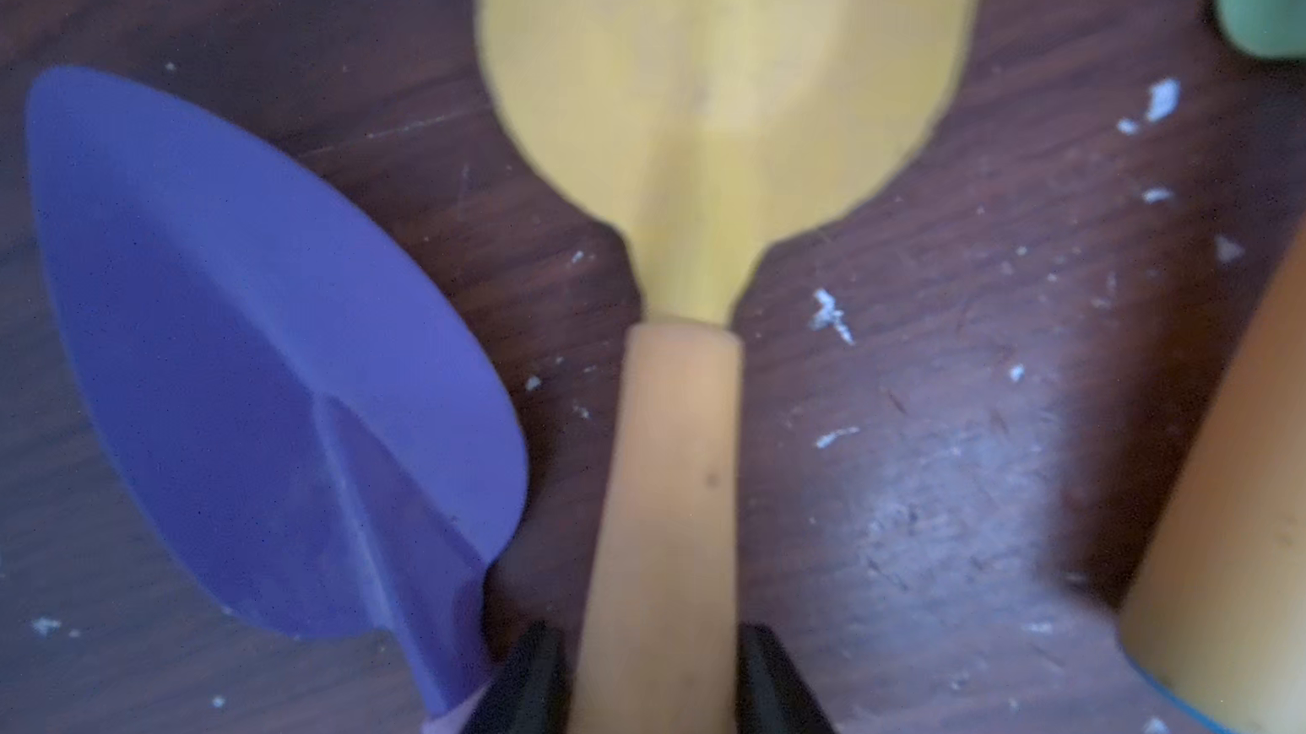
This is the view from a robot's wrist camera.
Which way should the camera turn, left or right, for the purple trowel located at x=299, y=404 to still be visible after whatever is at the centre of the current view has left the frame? left
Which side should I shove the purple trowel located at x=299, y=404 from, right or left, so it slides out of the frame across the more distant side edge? left
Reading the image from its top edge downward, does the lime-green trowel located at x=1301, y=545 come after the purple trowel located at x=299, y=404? yes
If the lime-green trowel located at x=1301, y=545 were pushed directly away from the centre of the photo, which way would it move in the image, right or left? right
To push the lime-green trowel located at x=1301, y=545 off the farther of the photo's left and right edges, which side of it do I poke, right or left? right
